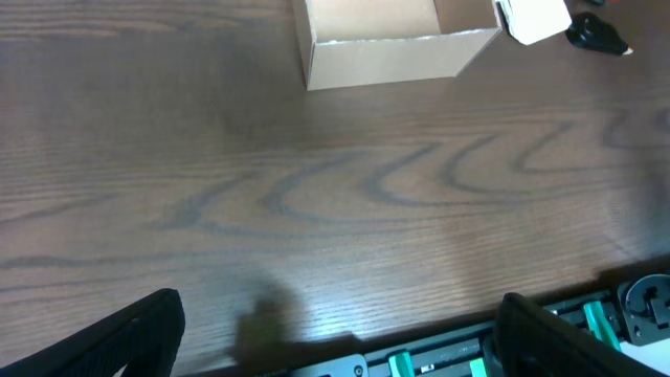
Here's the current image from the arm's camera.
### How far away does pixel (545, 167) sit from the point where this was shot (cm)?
42.7cm

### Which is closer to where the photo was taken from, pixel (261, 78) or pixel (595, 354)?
Pixel (595, 354)

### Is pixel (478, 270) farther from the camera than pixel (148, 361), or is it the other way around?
Pixel (478, 270)

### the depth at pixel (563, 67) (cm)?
45.6cm

